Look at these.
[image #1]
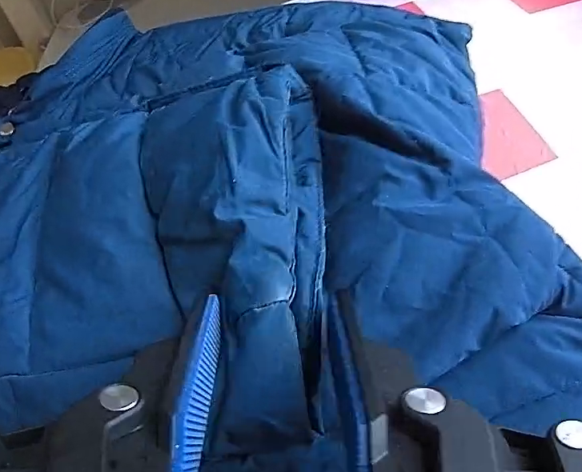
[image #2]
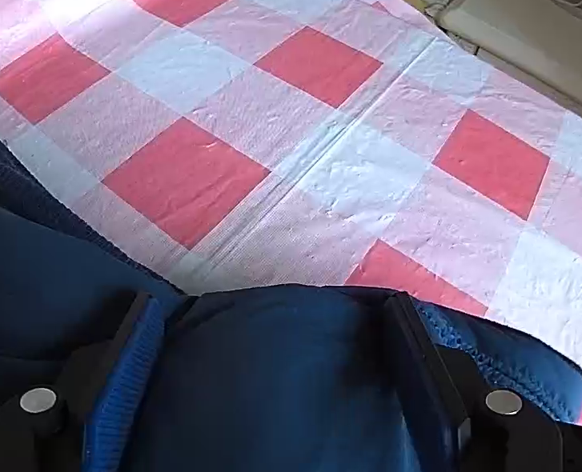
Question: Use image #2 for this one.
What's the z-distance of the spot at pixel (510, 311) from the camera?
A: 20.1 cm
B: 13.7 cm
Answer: A

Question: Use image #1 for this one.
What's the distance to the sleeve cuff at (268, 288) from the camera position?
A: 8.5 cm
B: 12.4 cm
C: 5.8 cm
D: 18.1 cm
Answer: B

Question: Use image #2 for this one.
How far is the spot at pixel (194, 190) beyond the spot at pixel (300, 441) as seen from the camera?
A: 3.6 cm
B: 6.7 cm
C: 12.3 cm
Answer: C

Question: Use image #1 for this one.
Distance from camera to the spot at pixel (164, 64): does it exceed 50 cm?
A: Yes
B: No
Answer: B

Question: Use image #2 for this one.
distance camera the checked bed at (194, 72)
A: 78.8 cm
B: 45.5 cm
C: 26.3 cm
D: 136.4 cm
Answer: C

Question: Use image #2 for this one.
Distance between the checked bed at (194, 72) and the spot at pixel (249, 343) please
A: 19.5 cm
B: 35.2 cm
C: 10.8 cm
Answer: A

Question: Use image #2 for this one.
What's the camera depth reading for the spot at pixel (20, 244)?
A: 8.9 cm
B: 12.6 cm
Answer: B

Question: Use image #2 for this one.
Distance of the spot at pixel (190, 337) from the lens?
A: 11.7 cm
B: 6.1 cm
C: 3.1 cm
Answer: A

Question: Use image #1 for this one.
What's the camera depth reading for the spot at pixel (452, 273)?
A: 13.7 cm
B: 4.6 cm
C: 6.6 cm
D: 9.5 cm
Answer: A

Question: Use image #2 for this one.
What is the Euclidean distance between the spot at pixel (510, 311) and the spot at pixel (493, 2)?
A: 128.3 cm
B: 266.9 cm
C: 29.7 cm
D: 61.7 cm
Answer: D

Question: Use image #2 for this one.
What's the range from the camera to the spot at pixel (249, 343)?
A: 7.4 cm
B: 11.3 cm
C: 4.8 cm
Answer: B

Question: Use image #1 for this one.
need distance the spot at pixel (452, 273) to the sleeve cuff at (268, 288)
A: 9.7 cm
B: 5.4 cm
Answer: B

